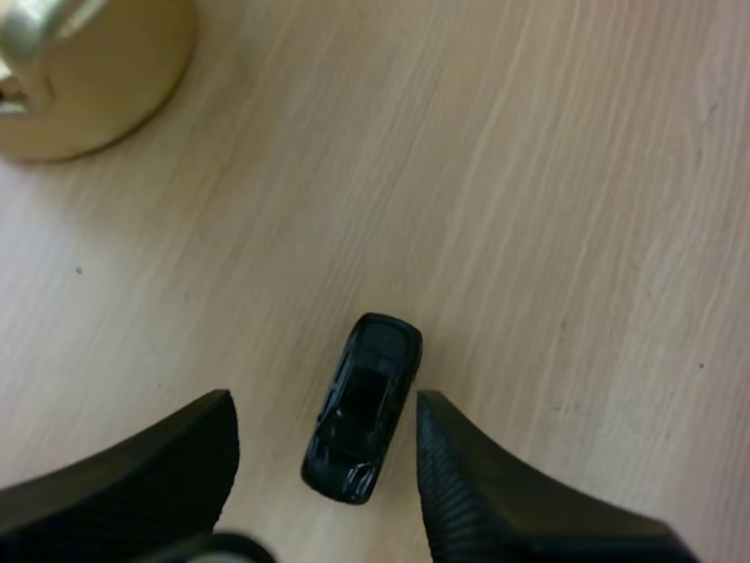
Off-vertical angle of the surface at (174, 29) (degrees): 13
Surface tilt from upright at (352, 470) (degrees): 82
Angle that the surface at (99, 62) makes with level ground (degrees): 73
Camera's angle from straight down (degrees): 13
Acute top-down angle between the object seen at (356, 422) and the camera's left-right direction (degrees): 69
